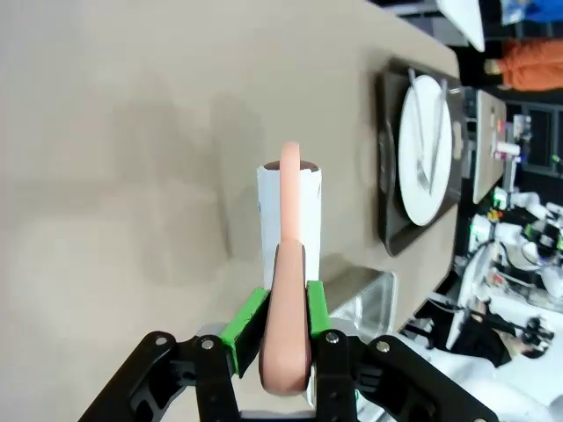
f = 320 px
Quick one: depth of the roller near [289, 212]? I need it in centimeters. Roughly 17.6 cm.
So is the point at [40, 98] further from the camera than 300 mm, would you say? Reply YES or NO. NO
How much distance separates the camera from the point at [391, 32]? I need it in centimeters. About 41.2 cm.
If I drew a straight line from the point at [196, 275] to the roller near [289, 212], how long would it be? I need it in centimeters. It comes to 12.2 cm.
